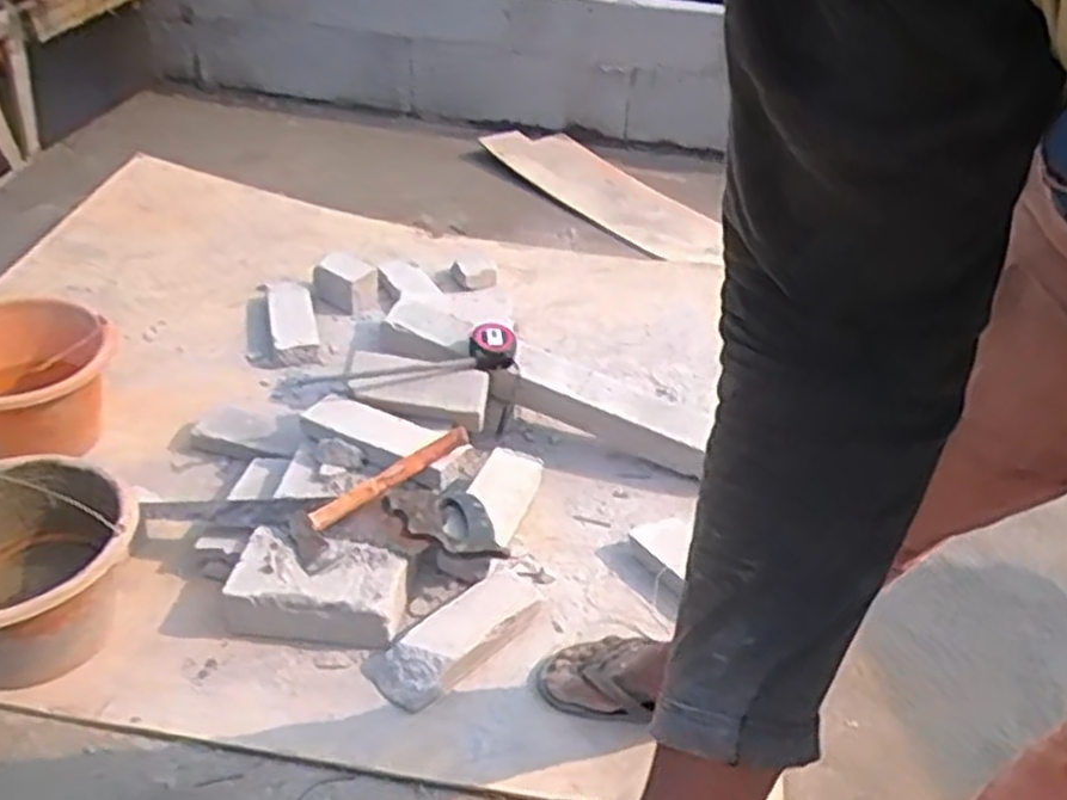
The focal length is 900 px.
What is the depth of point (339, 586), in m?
1.08
